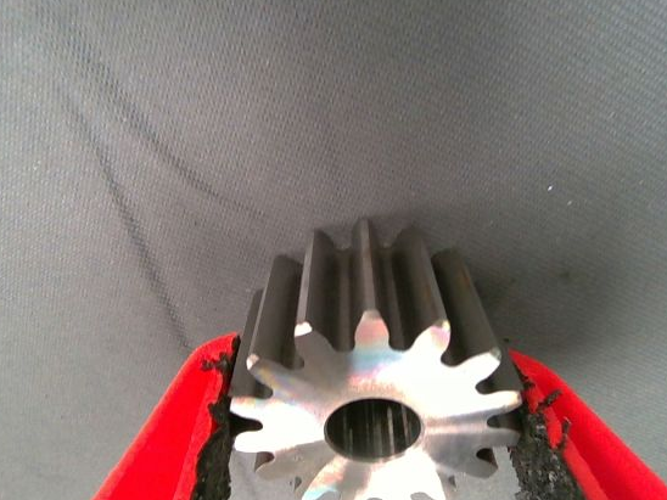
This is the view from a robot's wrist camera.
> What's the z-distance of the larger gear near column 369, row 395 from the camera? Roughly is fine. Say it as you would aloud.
Seven centimetres
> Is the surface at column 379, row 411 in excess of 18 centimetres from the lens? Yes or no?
No
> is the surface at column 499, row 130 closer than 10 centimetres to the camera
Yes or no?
Yes
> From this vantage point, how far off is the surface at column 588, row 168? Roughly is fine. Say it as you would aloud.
Nine centimetres
